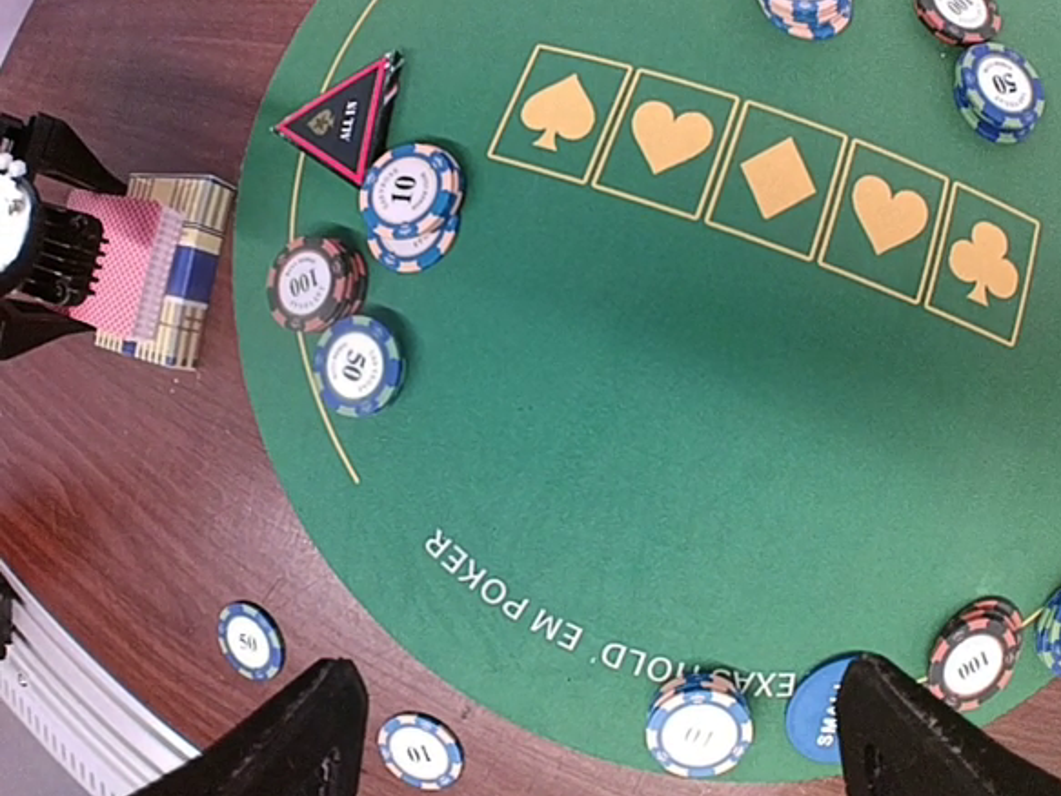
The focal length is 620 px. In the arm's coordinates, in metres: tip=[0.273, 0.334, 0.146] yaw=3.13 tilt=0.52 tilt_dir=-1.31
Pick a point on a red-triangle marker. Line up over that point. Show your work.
Red-triangle marker: at (341, 128)
Where the gripper would land: (654, 550)
Offset right in the image ≈ -0.125 m
Offset up in the image ≈ 0.174 m
Image right, in the arm's axes = (cos(yaw), sin(yaw)) = (cos(3.13), sin(3.13)) = (-1.000, 0.012)
Image up, in the arm's axes = (-sin(yaw), cos(yaw)) = (-0.012, -1.000)
Move = offset right × image right + offset up × image up = -0.125 × (-1.000, 0.012) + 0.174 × (-0.012, -1.000) = (0.123, -0.175) m
Goal = tip + move = (0.273, 0.334) + (0.123, -0.175) = (0.396, 0.159) m
Distance to move = √(0.123² + (-0.175)²) = 0.214 m
Lined up already (within 0.02 m)? 0.214 ≥ 0.02, so no
